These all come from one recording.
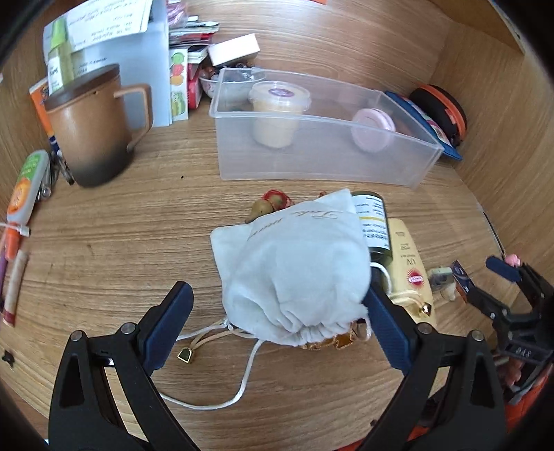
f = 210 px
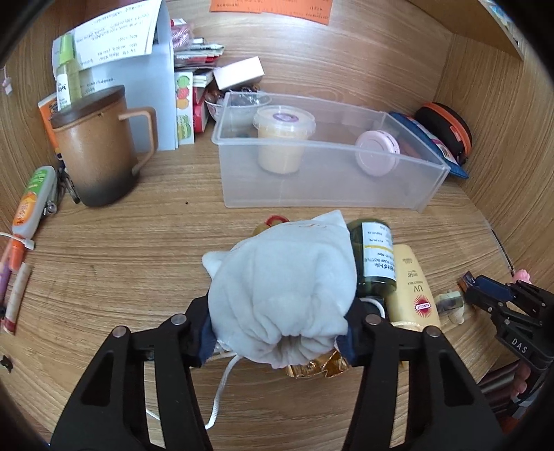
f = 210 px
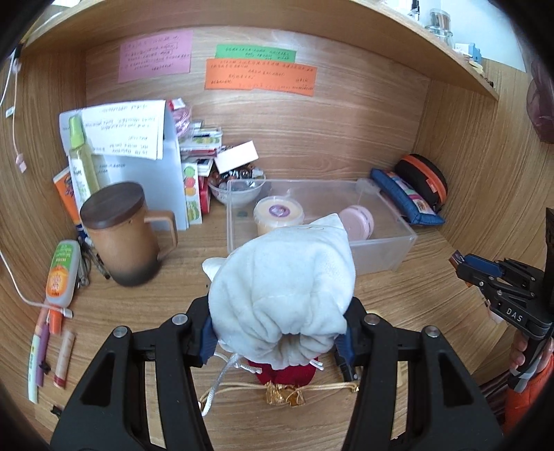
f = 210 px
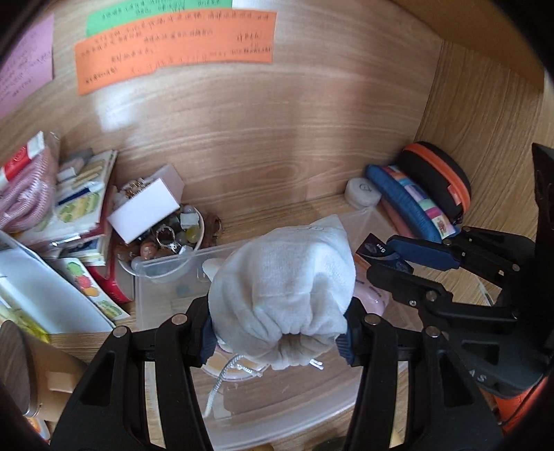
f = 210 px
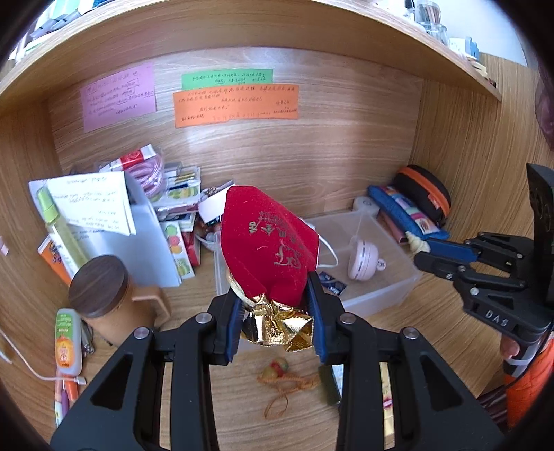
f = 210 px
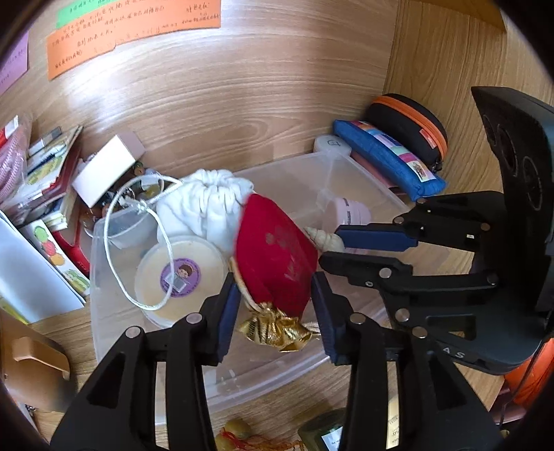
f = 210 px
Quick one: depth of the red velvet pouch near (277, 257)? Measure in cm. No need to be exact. 11 centimeters.
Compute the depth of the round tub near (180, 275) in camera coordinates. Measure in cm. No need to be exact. 12 centimeters.
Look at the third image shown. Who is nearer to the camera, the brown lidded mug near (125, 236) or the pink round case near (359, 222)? The brown lidded mug.
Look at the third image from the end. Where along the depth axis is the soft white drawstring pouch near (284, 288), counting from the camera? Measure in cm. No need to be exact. 7 centimeters.
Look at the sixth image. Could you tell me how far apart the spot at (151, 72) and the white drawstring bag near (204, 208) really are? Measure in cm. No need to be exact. 18 centimeters.
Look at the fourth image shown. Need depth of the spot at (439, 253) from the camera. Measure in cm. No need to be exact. 11 centimeters.
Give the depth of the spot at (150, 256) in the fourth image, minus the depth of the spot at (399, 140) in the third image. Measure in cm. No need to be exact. -28 centimeters.
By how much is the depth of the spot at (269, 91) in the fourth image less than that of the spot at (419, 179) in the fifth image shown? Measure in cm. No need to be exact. 17 centimeters.
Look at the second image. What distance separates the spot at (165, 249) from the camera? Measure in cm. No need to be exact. 16 centimeters.
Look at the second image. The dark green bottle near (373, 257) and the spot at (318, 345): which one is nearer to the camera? The spot at (318, 345).
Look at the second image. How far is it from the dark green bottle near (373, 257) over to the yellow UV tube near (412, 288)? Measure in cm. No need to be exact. 5 centimeters.
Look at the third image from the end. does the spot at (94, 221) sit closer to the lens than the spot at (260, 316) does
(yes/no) No.
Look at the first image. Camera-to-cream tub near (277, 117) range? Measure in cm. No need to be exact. 15 centimeters.
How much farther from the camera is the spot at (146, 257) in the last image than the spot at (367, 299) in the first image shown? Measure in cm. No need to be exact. 3 centimeters.
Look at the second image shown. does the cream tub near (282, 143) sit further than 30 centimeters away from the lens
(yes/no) No.
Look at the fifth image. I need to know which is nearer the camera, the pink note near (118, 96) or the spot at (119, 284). The spot at (119, 284).
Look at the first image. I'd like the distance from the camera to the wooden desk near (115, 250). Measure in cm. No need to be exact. 14 centimeters.
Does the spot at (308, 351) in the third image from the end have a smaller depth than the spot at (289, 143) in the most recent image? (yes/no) Yes.
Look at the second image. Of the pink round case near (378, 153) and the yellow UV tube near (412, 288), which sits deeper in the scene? The pink round case.
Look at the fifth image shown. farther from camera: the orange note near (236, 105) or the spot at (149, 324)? The orange note near (236, 105).
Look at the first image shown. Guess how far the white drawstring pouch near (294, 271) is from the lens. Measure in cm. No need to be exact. 9 centimeters.
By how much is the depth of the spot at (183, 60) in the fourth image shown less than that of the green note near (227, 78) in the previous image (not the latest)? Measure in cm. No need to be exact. 13 centimeters.
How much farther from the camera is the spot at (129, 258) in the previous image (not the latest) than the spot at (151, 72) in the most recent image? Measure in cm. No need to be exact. 11 centimeters.
